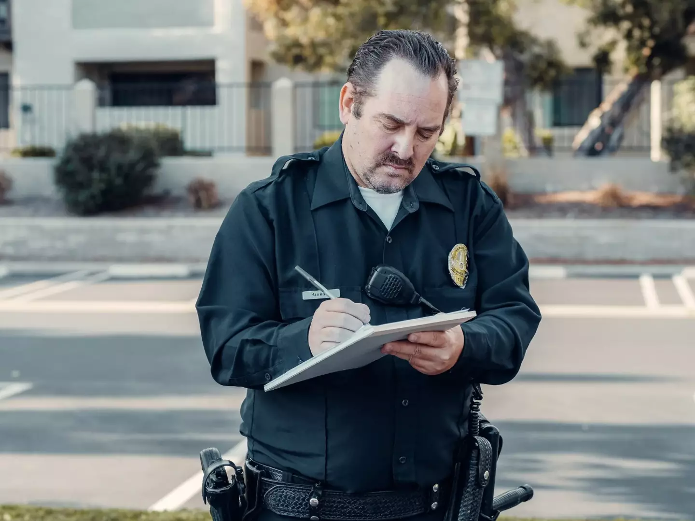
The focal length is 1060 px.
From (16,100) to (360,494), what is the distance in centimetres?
2330

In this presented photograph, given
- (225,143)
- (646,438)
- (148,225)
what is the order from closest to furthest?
(646,438) < (148,225) < (225,143)

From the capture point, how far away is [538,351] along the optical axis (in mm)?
9633

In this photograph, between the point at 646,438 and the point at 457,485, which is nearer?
the point at 457,485

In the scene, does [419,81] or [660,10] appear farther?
[660,10]

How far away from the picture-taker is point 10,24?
26266 millimetres

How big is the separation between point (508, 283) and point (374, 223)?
0.36 metres

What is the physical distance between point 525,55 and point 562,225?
15.8 ft

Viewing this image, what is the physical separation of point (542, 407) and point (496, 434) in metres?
4.97

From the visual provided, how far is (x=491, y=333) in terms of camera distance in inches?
95.0

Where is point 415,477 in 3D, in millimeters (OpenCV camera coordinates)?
(158, 500, 2445)

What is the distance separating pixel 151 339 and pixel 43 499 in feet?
16.1

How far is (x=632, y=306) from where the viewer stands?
484 inches

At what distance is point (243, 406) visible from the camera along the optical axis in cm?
262

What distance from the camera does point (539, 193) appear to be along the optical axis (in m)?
19.5

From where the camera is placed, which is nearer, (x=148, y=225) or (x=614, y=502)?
(x=614, y=502)

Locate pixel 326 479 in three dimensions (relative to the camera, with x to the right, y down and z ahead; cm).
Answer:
(-5, 50, 241)

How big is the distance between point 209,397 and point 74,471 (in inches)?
75.6

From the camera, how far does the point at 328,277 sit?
244 centimetres

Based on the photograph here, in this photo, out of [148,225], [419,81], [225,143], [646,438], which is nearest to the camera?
[419,81]

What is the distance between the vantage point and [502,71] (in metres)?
17.8

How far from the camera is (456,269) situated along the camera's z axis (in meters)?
2.49

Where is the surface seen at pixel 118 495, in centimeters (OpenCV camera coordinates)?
(-120, 123, 557)
